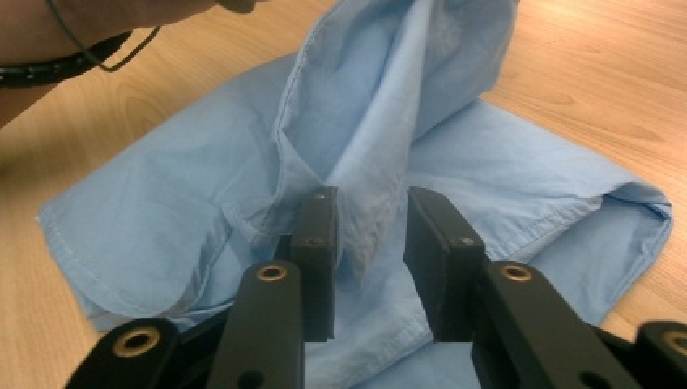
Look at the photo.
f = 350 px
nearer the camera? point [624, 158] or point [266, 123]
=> point [266, 123]
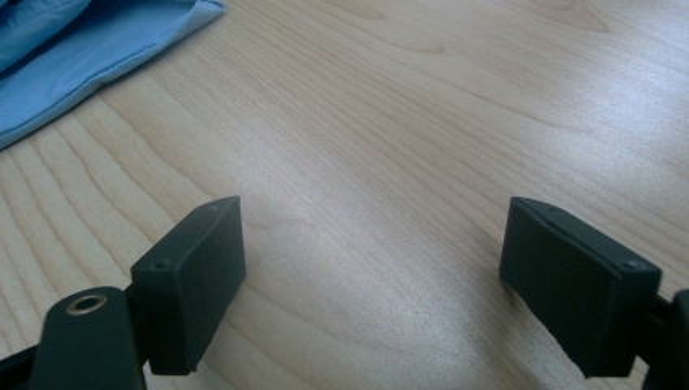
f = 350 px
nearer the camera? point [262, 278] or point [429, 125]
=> point [262, 278]
